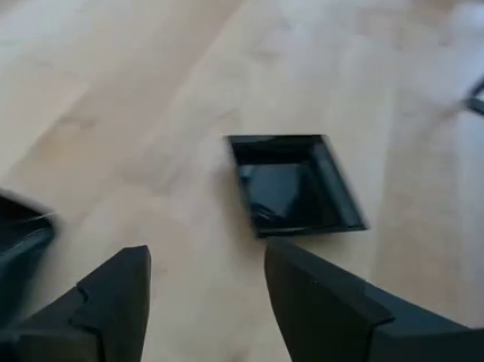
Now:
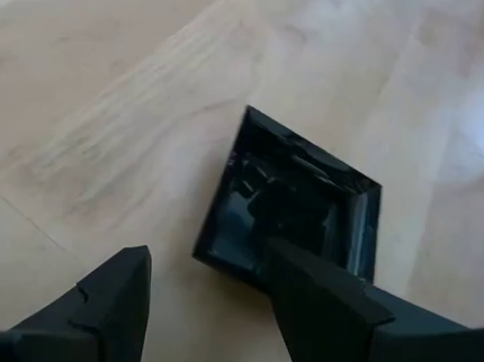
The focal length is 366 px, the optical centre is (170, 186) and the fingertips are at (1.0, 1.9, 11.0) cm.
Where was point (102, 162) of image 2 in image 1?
[168, 161]
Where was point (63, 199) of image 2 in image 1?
[153, 185]
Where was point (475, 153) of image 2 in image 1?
[422, 101]
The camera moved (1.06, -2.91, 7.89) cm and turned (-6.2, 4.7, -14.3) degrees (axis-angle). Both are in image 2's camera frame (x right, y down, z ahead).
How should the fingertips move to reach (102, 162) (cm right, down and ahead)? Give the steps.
In image 1: (168, 161)
Lens distortion: small
Corrected for the turn = (168, 161) rotated by (6.2, -4.7, 14.3) degrees = (149, 118)
Disparity in x = 149 − 102 = 47 px
Pixels from centre = 149 − 170 = -21 px
Depth = (focal length × move right − pixels from centre × move ahead) ÷ disparity = (366 × 1.06 − (-21) × 7.89) ÷ 47 = (387.96 − (-165.69)) ÷ 47 = 553.65 ÷ 47 = 11.8 cm
Right of the camera = (x − centre x) × depth ÷ focal length = (102 − 170) × 11.8 ÷ 366 = -2.2 cm
Down from the camera = (y − centre y) × depth ÷ focal length = (162 − 186) × 11.8 ÷ 366 = -0.8 cm
Offset = (right, down, depth) − fingertips = (-2.2, -0.8, 11.8) − (1.0, 1.9, 11.0) = (-3.2, -2.7, 0.8) cm
Between the fingers? no
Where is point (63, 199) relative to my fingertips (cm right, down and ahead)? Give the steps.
In image 1: (153, 185)
Lens distortion: small
Corrected for the turn = (153, 185) rotated by (6.2, -4.7, 14.3) degrees = (129, 137)
Disparity in x = 129 − 63 = 66 px
Pixels from centre = 129 − 170 = -41 px
Depth = (focal length × move right − pixels from centre × move ahead) ÷ disparity = (366 × 1.06 − (-41) × 7.89) ÷ 66 = (387.96 − (-323.49)) ÷ 66 = 711.45 ÷ 66 = 10.8 cm
Right of the camera = (x − centre x) × depth ÷ focal length = (63 − 170) × 10.8 ÷ 366 = -3.2 cm
Down from the camera = (y − centre y) × depth ÷ focal length = (199 − 186) × 10.8 ÷ 366 = 0.4 cm
Offset = (right, down, depth) − fingertips = (-3.2, 0.4, 10.8) − (1.0, 1.9, 11.0) = (-4.2, -1.5, -0.2) cm
Between the fingers? maybe
